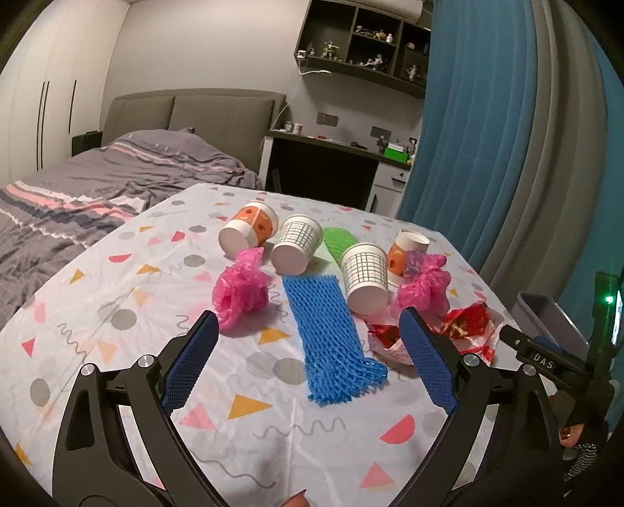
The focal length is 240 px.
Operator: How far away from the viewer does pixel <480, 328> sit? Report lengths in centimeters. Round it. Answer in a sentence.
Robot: Measured from the camera, pixel <480, 328> is 22 cm away.
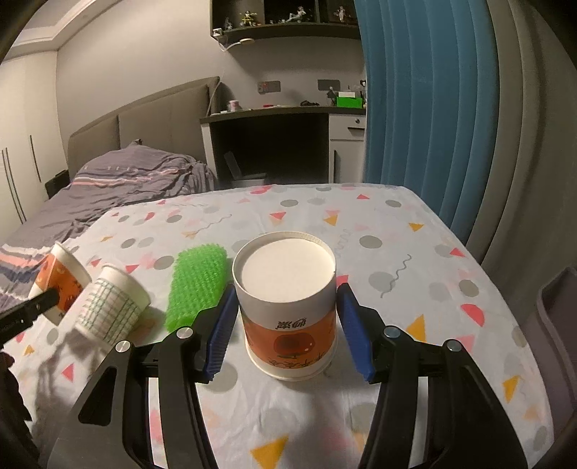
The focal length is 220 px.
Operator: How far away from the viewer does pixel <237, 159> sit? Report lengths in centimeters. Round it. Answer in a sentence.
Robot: Measured from the camera, pixel <237, 159> is 150 cm away.
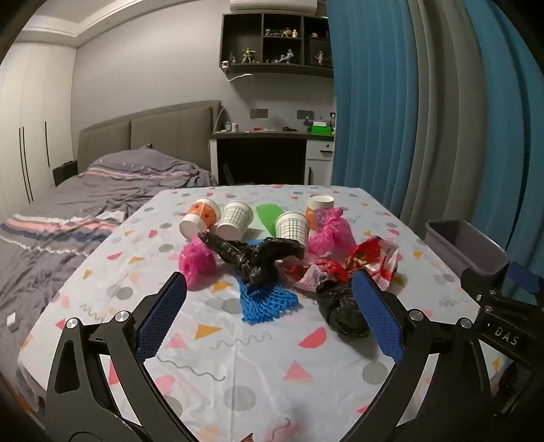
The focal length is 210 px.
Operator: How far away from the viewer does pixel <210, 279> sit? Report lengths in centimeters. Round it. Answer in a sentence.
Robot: Measured from the camera, pixel <210, 279> is 32 cm away.
